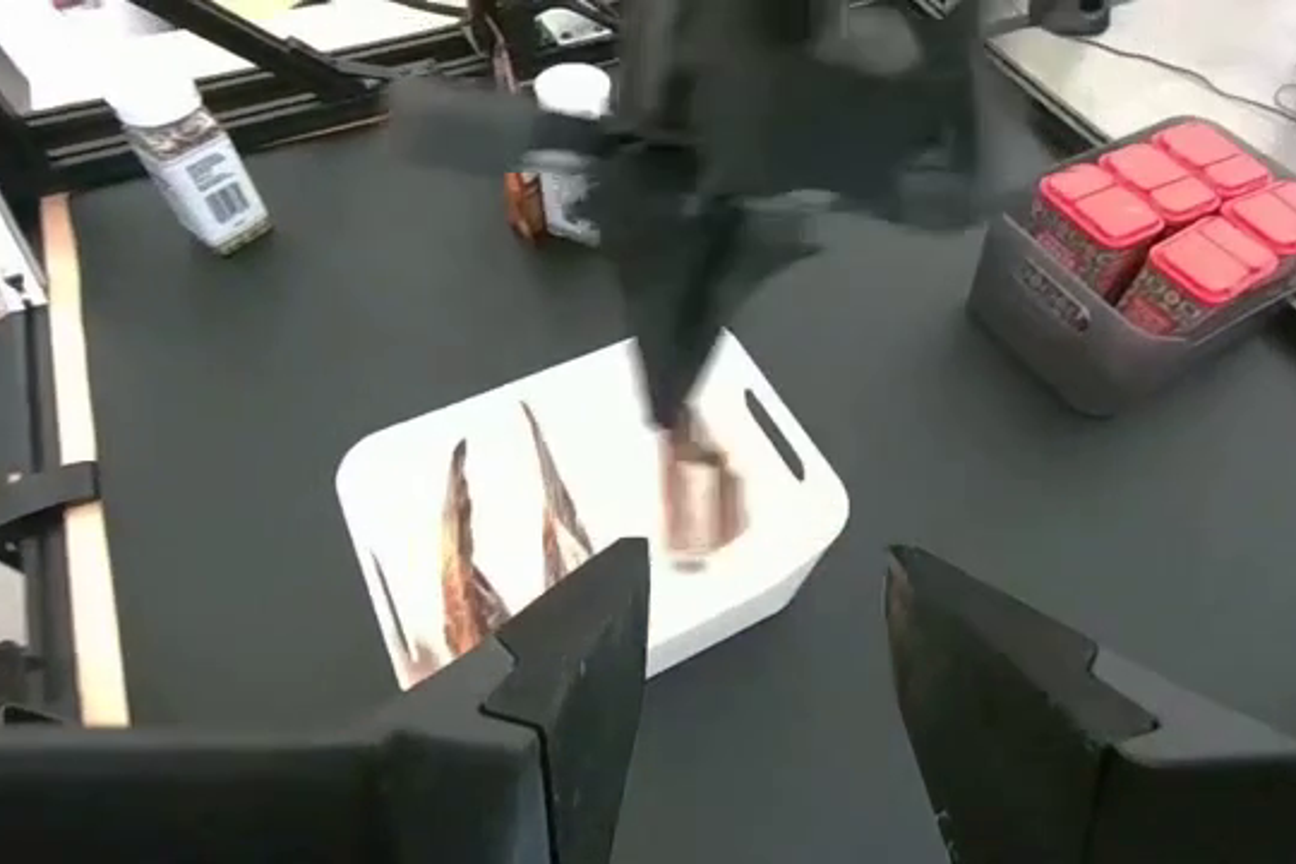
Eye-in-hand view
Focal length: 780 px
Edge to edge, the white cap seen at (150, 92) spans 0.05 meters.
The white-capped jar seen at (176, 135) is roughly 0.05 meters across.
